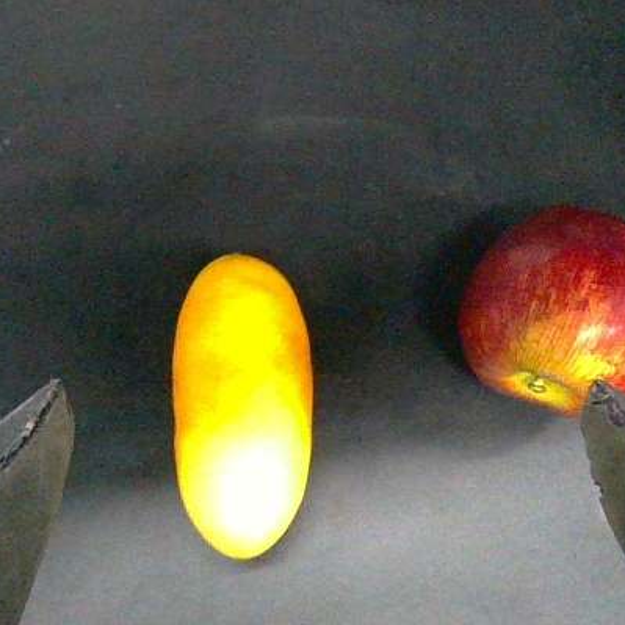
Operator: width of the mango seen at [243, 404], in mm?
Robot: 52 mm
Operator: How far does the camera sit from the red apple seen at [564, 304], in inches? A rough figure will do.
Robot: 9 in
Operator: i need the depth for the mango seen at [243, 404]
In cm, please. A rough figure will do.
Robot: 22 cm
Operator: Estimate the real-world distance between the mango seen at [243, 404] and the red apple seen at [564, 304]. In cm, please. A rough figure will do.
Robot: 12 cm
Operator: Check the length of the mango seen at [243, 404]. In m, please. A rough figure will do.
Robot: 0.12 m
